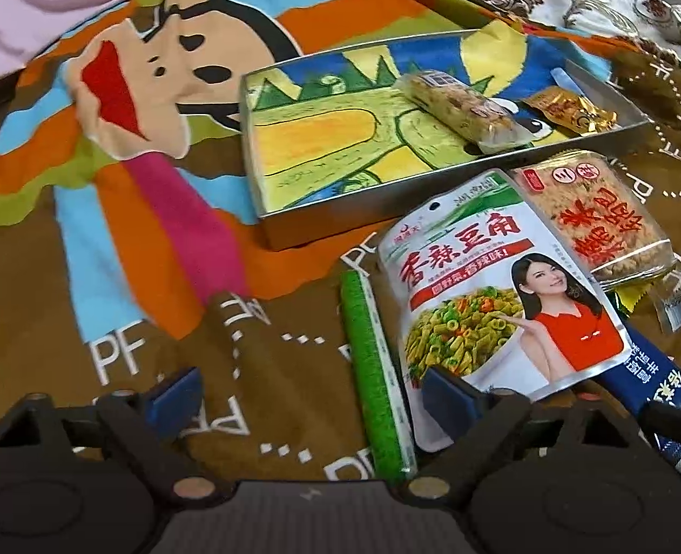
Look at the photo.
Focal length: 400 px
Query: Is the bean pouch @ 498,289 less than 0.4 metres out from the lens? Return JSON.
Result: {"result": true}
Query: Is pixel 178,218 less than 0.2 metres out from the lens? Return JSON.
Result: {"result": false}
Query: Is the brown blanket @ 38,311 less than 0.34 metres out from the lens? Return JSON.
Result: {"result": true}
Query: Is the wrapped bar @ 460,113 less than 0.2 metres out from the lens? Return JSON.
Result: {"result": false}
Query: Is the green stick pack @ 371,374 less than 0.28 metres out from the lens? Return JSON.
Result: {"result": true}
Query: Is the tin tray @ 309,227 less than 0.5 metres out from the lens? Return JSON.
Result: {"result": true}
Query: For the rice cracker @ 595,219 and the gold packet @ 571,113, whose distance to the camera is larger? Return JSON.
Result: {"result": "gold packet"}
